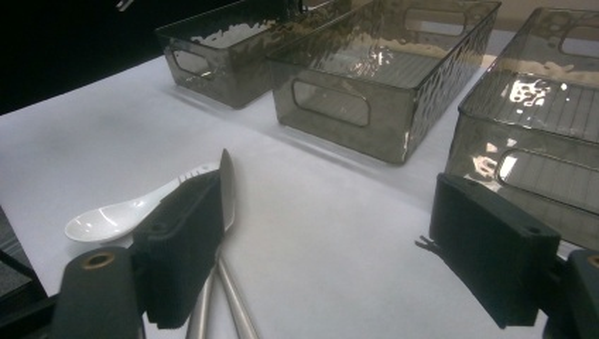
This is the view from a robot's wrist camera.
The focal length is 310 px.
The white spoon near (x=112, y=216) closer than the surface at (x=352, y=324)? Reply YES or NO.
Answer: NO
How far back from the lens is the surface at (x=178, y=215)?
Answer: approx. 70 mm
Which is nearer to the camera, would you say: the surface at (x=64, y=79) or the surface at (x=425, y=286)?
Answer: the surface at (x=425, y=286)
Tell me how far it is between the white spoon near (x=112, y=216) and the surface at (x=317, y=175).
Answer: approx. 183 mm
What depth does the camera see the surface at (x=561, y=127) at?
Answer: approx. 295 mm
If you stretched a string from the surface at (x=178, y=215) straight to the surface at (x=561, y=174), how long would it be?
Answer: approx. 301 mm
Tell me the distance from the camera to the surface at (x=561, y=174).
Answer: approx. 249 mm
Tell me how far into the scene the surface at (x=317, y=175) sits, measured from the camera.
Answer: approx. 279 mm
